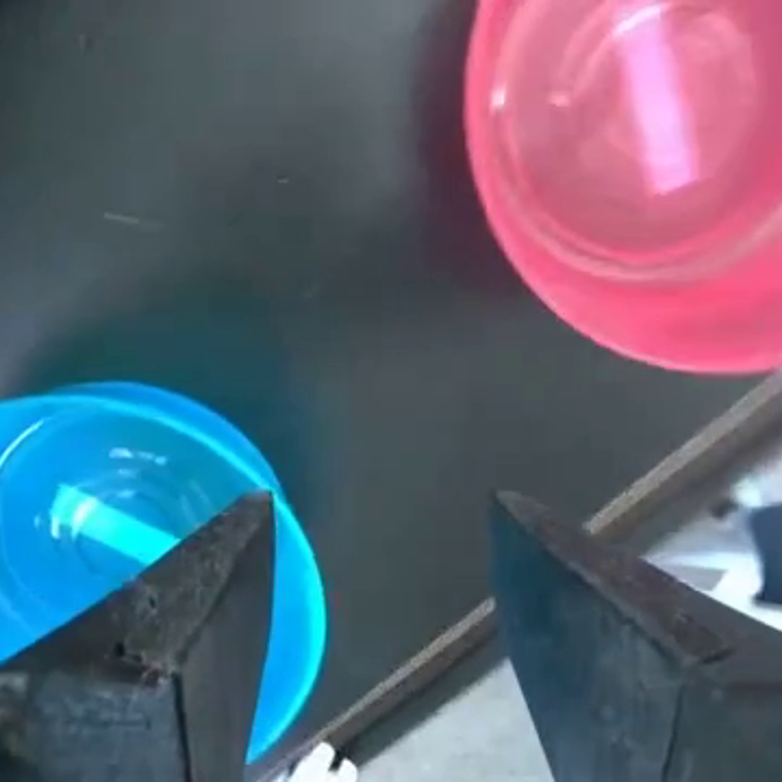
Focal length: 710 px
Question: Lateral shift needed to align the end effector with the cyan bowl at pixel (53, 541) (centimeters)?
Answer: left 9.4cm

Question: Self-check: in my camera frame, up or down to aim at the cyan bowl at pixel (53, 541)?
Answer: down

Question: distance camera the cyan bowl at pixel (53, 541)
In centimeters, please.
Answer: 22.1cm

